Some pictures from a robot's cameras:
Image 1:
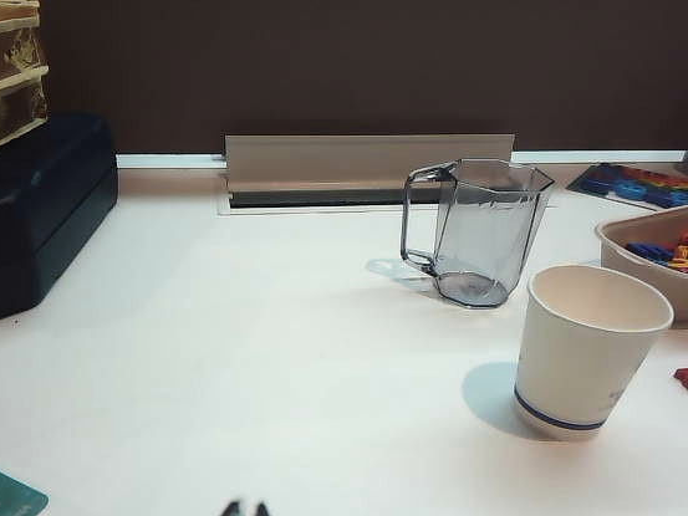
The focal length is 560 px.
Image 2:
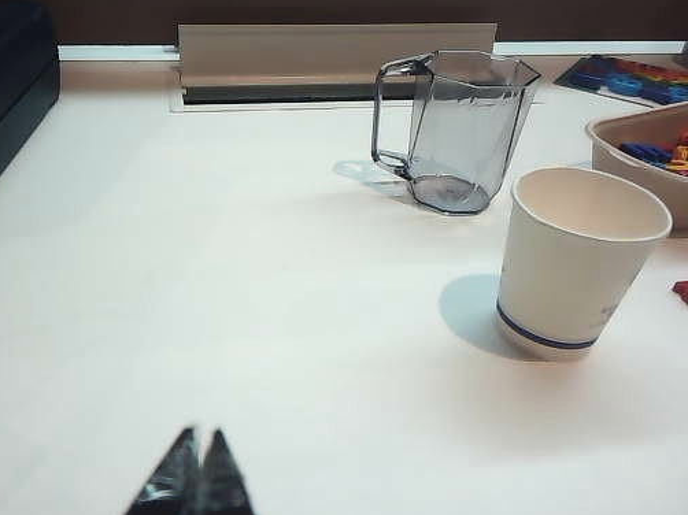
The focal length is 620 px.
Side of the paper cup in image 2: right.
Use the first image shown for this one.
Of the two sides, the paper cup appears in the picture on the right.
